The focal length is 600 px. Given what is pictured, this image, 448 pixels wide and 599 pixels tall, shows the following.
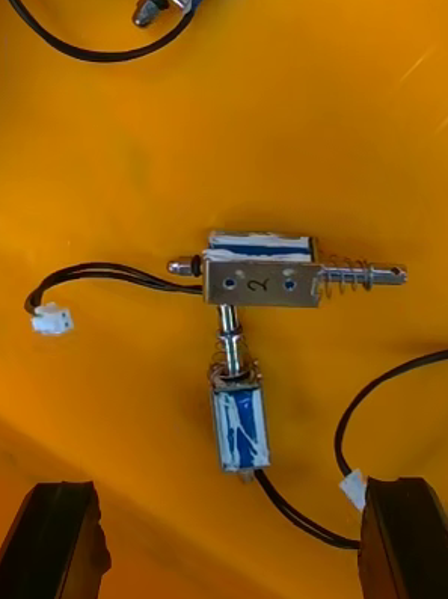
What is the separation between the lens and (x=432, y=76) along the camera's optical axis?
0.138 m

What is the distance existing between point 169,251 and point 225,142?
0.035m

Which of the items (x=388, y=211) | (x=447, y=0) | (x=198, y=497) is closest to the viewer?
(x=447, y=0)

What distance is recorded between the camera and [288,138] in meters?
0.148

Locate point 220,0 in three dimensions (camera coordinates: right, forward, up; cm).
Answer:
(-0.1, 13.3, 7.1)

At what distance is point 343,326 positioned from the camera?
0.571ft

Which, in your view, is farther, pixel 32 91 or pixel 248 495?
pixel 248 495

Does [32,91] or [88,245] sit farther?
[88,245]

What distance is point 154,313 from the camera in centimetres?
17.6

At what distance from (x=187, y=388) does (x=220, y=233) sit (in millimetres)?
55

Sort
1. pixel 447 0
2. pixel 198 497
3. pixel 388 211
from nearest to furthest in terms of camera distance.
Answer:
pixel 447 0 → pixel 388 211 → pixel 198 497

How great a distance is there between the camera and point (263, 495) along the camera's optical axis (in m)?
0.208

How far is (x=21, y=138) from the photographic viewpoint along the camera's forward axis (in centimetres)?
15.2

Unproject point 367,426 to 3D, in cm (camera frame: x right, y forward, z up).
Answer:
(4.5, 19.1, -3.9)

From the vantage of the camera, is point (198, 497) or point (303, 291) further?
point (198, 497)

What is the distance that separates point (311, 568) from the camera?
0.223m

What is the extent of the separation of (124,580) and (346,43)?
171 mm

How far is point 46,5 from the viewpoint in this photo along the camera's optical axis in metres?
0.135

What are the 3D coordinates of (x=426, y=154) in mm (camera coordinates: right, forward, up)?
(52, 148, 37)

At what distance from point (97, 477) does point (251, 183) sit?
11.5 centimetres

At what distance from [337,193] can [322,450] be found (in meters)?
0.087

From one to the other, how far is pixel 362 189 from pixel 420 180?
1.5 centimetres

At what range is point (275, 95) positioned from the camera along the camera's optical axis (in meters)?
0.143
